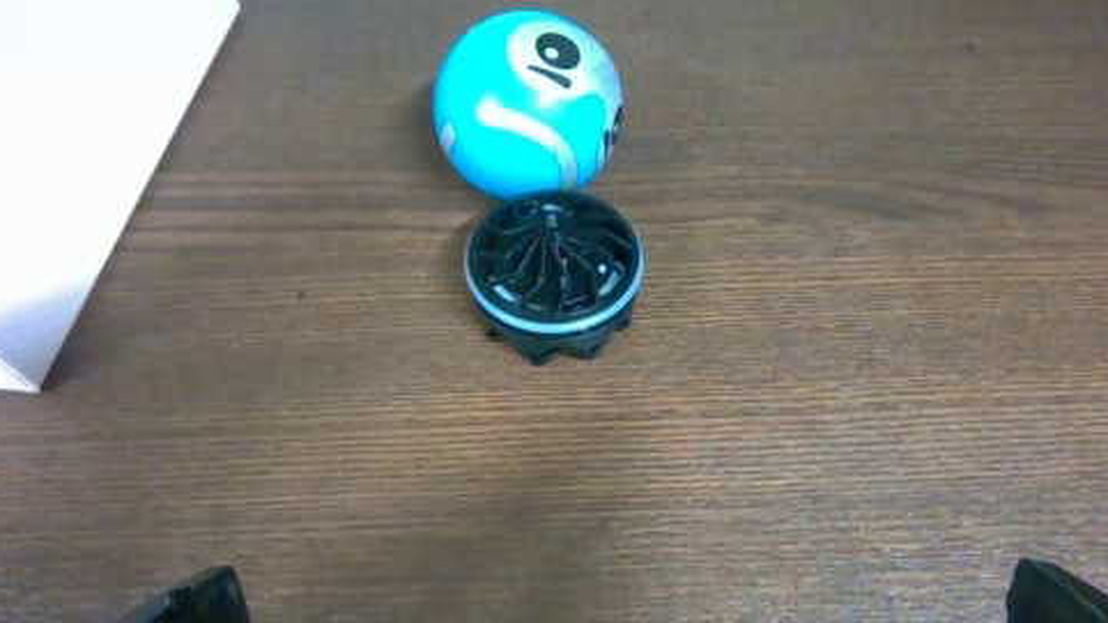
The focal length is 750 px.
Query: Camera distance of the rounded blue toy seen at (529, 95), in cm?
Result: 21.5 centimeters.
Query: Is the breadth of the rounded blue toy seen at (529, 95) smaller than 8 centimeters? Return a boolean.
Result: True
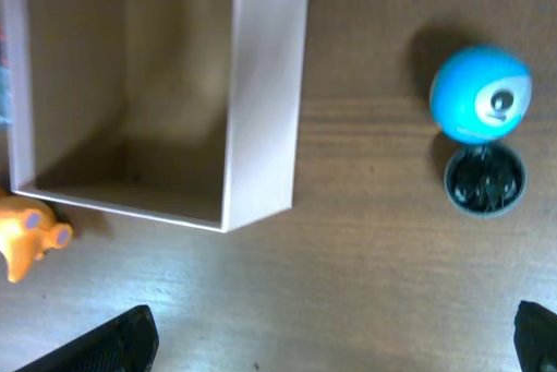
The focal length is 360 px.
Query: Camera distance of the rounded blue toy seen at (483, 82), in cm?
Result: 20.2 centimeters.
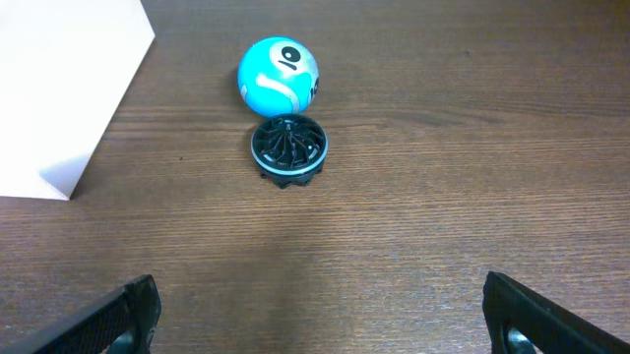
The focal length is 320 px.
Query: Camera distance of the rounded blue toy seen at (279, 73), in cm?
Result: 21.5 centimeters.
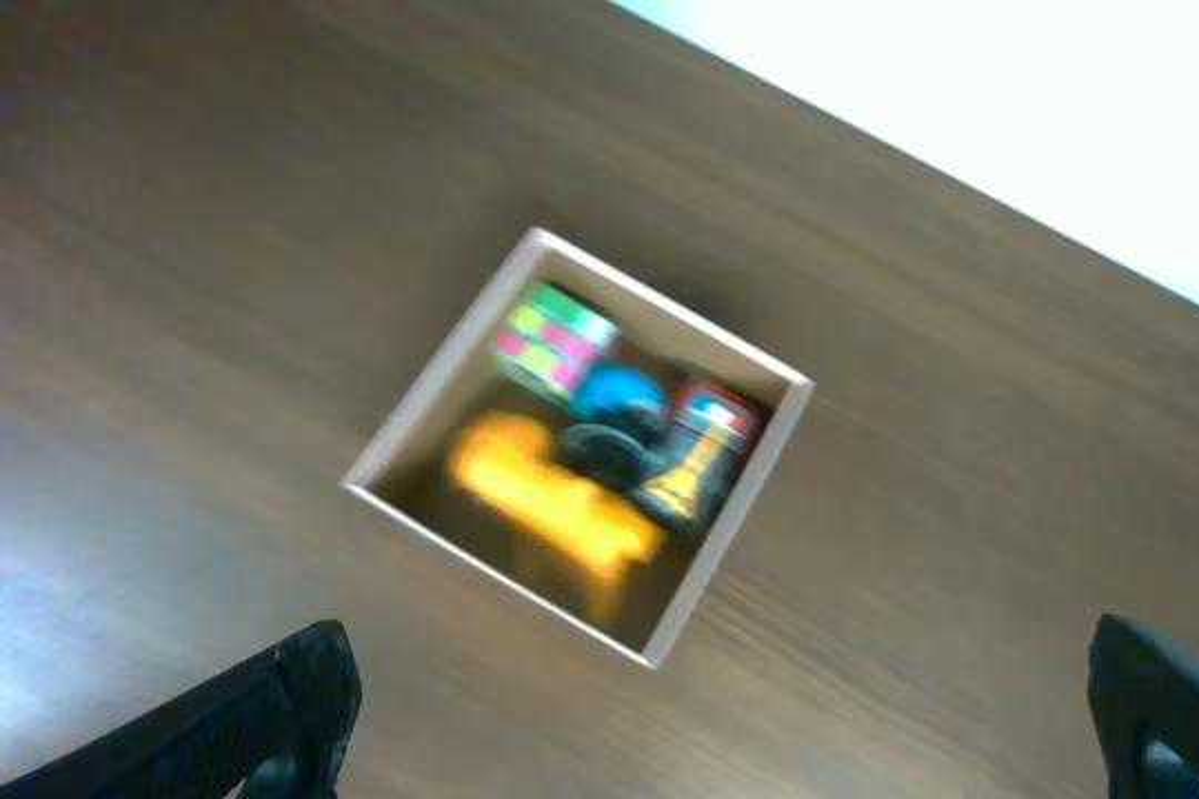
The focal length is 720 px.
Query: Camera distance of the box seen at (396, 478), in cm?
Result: 44.2 centimeters.
